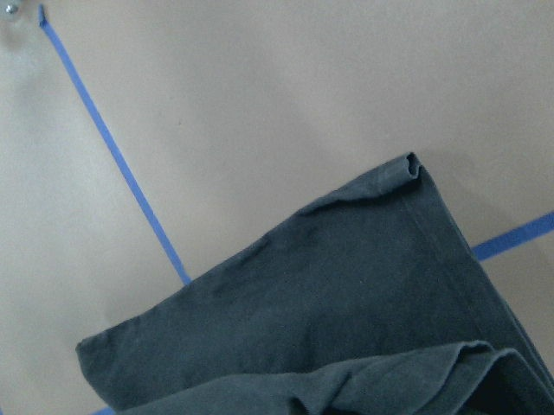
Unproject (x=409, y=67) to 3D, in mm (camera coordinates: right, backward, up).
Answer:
(78, -237, 82)

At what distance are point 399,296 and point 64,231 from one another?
0.322 m

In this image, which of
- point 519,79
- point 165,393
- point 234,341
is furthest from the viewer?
point 165,393

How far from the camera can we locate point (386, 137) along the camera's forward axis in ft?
0.813

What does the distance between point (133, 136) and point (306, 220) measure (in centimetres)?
17.1

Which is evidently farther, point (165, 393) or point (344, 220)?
point (165, 393)

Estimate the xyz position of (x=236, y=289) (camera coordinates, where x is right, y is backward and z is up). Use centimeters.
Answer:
(-3.1, -30.0, -6.2)

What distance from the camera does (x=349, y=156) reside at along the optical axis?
0.259 m

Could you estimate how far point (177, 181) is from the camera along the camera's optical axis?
324 mm

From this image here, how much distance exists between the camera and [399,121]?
24.4 cm

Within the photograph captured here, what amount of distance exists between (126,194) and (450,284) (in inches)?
10.49

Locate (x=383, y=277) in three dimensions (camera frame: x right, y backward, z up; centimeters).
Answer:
(6.6, -25.0, -4.5)

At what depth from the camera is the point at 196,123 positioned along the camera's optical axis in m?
0.307

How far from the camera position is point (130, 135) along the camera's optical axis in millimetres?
338

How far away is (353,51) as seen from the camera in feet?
0.817

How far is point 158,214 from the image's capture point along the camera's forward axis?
33.8 centimetres

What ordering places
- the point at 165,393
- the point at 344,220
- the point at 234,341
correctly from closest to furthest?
the point at 344,220 → the point at 234,341 → the point at 165,393

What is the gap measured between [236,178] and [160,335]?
14.9 cm

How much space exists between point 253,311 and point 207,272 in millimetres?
46

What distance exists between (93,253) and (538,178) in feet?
1.188

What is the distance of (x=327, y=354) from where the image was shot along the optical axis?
0.280 meters

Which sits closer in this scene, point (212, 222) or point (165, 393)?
point (212, 222)

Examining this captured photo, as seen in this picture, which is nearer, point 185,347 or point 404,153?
point 404,153
